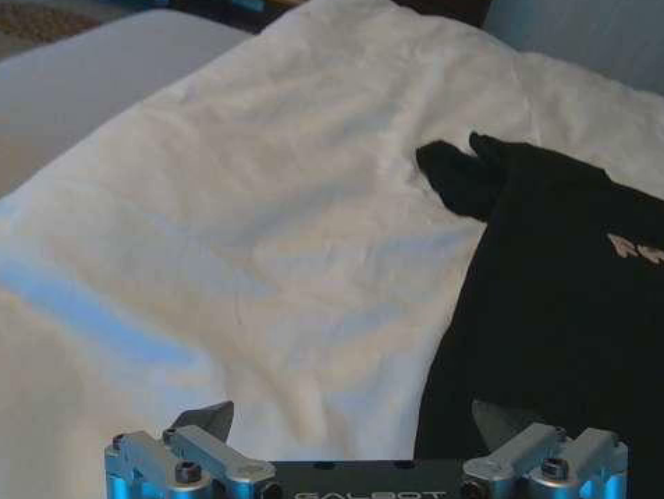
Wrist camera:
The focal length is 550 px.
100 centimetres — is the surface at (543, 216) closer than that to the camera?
yes
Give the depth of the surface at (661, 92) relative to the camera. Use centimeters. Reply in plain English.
Around 337.7 centimetres.
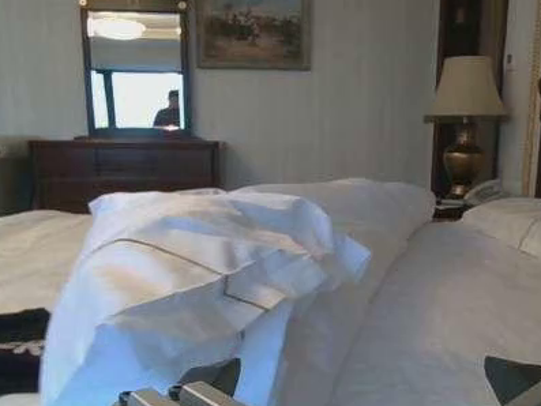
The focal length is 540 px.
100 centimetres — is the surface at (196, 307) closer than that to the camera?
yes
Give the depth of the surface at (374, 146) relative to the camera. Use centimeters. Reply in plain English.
Around 405.1 centimetres.
